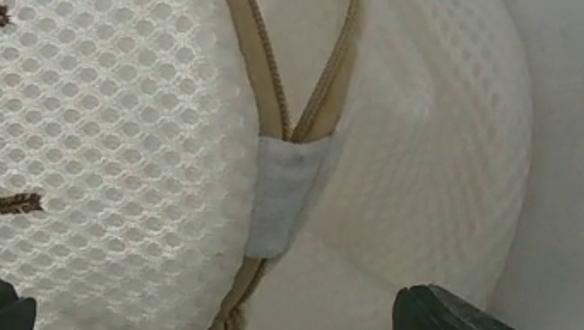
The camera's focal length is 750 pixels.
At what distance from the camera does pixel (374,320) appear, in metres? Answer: Pixel (374,320) is at a depth of 0.219 m.
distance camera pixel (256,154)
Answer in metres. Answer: The distance from the camera to pixel (256,154) is 0.138 m.
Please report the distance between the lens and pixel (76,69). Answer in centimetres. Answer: Looking through the camera, pixel (76,69) is about 14.2 cm away.
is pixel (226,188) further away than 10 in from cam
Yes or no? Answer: No.
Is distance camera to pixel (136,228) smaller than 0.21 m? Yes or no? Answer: Yes.
